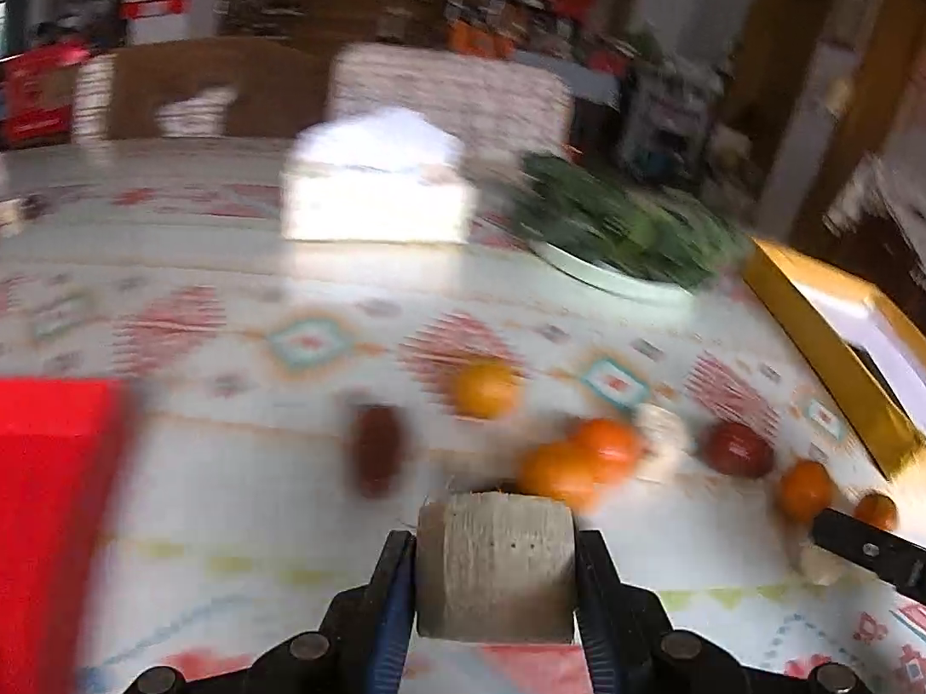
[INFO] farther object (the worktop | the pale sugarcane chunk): the worktop
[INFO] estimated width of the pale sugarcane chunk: 0.03 meters
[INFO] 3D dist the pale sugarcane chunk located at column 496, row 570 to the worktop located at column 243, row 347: 0.23 meters
